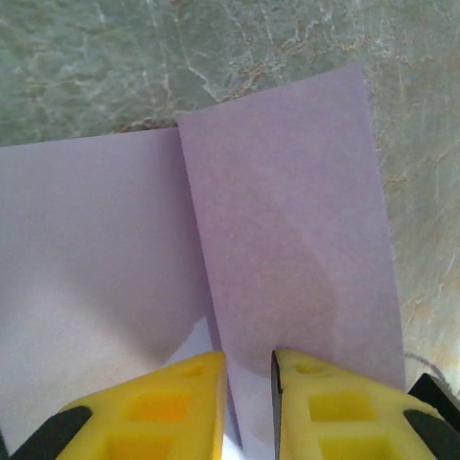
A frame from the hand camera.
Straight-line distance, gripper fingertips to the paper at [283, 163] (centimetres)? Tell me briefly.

It's 5.2 centimeters.

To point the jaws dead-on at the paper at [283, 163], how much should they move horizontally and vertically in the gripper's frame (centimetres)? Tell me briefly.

Move 0.6 centimeters right and 5.1 centimeters up.

